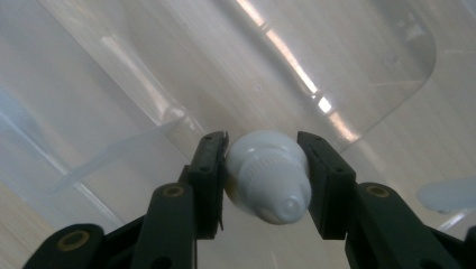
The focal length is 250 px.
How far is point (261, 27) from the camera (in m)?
0.16
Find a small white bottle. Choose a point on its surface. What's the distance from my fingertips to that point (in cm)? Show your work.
Where the fingertips would meet: at (256, 148), depth ≈ 11.2 cm
Small white bottle: at (269, 179), depth ≈ 7.2 cm
Forward = object depth − fingertip depth = 7.2 − 11.2 = -4.0 cm
Right of the fingertips ≈ 0.1 cm
Down from the fingertips ≈ 0.7 cm
Distance = √(forward² + right² + down²) = √((-4.0)² + 0.1² + 0.7²) = 4.1 cm
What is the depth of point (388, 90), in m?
0.17
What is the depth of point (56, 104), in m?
0.17
